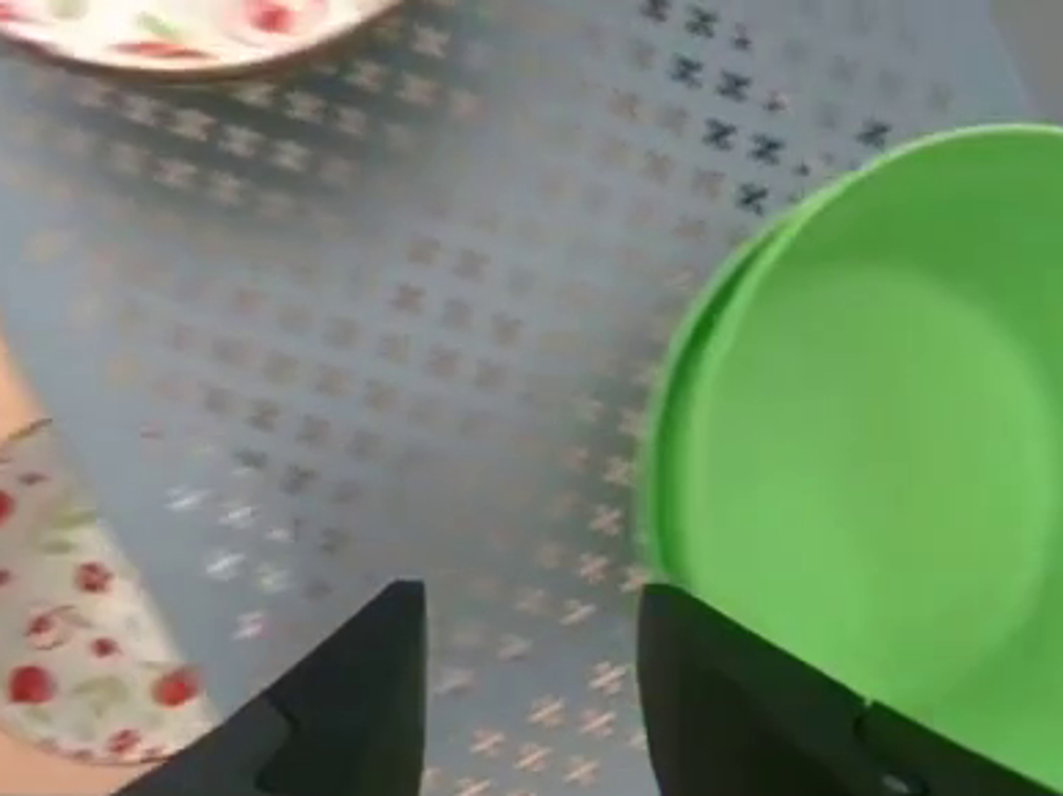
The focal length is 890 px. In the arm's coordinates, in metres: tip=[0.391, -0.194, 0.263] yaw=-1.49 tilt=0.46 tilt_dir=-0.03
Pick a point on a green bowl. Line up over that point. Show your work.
Green bowl: pixel (984, 453)
Going straight down, the gripper lands at: (472, 618)
Gap right in the image ~ 0.107 m
Gap up in the image ~ 0.036 m
Image right, in the arm's axes = (cos(yaw), sin(yaw)) = (cos(-1.49), sin(-1.49)) = (0.081, -0.997)
Image up, in the arm's axes = (-sin(yaw), cos(yaw)) = (0.997, 0.081)
Move = gap right * image right + gap up * image up = 0.107 * (0.081, -0.997) + 0.036 * (0.997, 0.081) = (0.045, -0.104) m
Target = tip + move = (0.391, -0.194) + (0.045, -0.104) = (0.436, -0.298) m
Distance to move = sqrt(0.045**2 + (-0.104)**2) = 0.113 m
Already lined up (within 0.02 m)? 0.113 >= 0.02, so no
